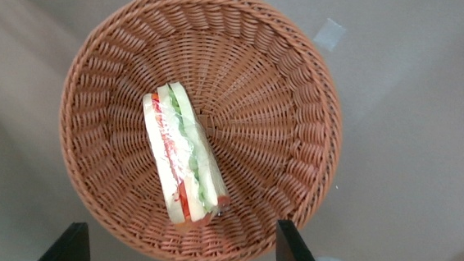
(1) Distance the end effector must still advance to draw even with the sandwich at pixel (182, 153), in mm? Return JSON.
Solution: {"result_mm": 131}
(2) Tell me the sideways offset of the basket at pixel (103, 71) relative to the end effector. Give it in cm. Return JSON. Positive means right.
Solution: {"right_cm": -9.8}
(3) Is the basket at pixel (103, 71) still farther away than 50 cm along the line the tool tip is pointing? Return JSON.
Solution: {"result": false}
